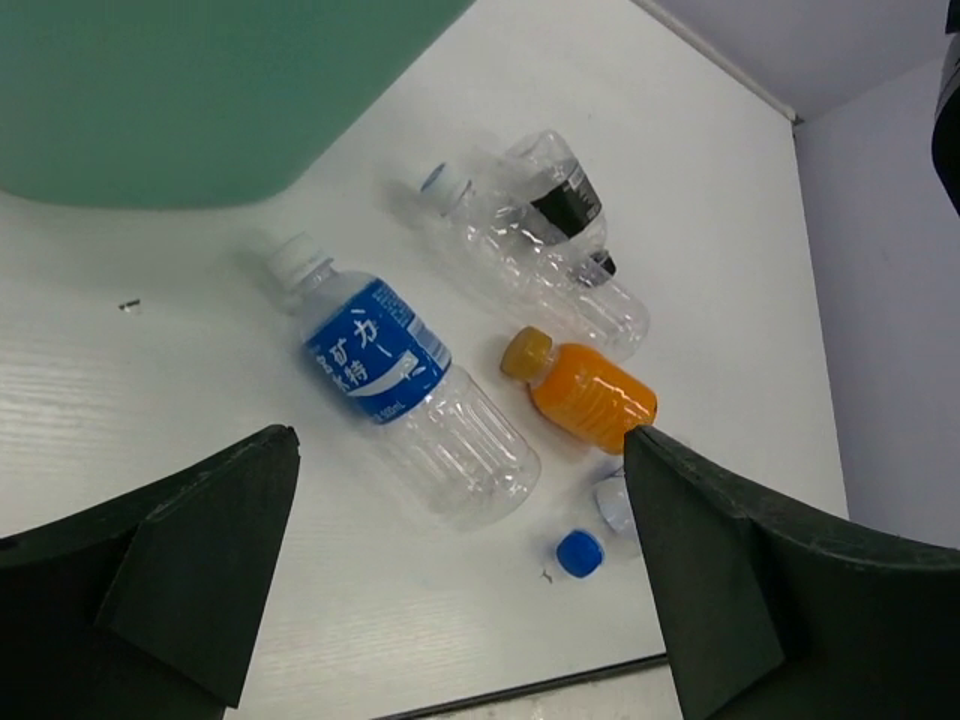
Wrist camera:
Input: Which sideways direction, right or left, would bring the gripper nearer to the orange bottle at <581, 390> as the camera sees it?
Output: Right
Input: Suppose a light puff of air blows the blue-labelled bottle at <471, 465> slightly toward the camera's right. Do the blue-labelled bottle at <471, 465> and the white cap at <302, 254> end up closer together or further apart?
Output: Further apart
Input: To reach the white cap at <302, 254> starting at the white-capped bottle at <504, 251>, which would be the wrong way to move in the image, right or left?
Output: Right
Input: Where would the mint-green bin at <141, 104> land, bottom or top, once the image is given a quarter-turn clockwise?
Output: Top
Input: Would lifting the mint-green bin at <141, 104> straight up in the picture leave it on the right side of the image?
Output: No
